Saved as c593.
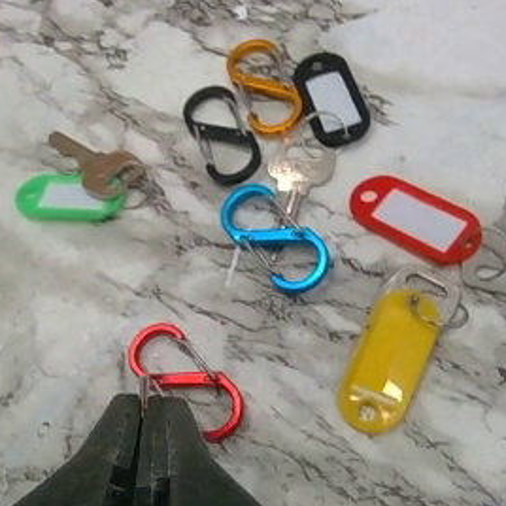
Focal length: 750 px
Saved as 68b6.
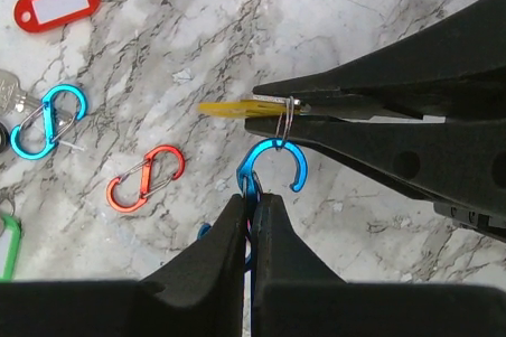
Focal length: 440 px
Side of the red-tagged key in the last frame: left.
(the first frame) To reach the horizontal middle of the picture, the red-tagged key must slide left.
